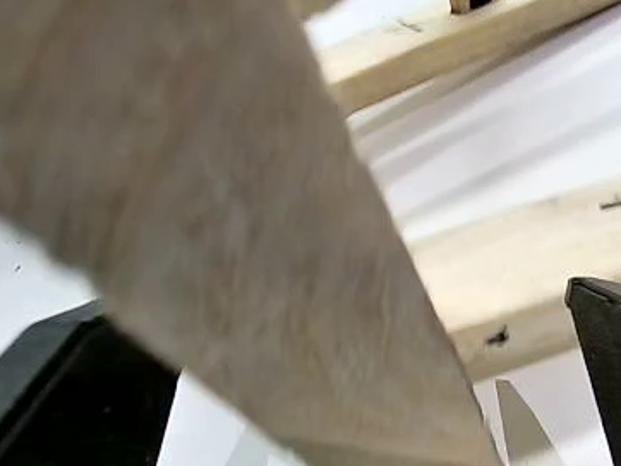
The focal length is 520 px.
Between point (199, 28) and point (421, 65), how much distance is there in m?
0.212

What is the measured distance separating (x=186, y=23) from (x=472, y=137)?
0.580 feet

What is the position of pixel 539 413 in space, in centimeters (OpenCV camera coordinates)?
(5.6, 4.5, 12.0)

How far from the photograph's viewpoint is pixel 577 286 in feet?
0.286

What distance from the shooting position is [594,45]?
231 millimetres

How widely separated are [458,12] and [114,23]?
0.238m

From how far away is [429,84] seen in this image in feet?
0.846

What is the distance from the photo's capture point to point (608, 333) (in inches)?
3.05

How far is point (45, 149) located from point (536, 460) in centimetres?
11.5

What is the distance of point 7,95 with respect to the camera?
58 millimetres

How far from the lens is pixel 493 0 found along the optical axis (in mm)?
255

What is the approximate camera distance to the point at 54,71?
5.8 centimetres

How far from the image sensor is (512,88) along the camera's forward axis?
23.0cm

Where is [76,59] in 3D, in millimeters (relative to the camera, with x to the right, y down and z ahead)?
(-24, -18, 58)

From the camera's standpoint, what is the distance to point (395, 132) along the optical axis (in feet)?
0.783

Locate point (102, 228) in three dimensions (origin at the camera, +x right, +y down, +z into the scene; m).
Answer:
(-0.024, 0.000, 0.063)
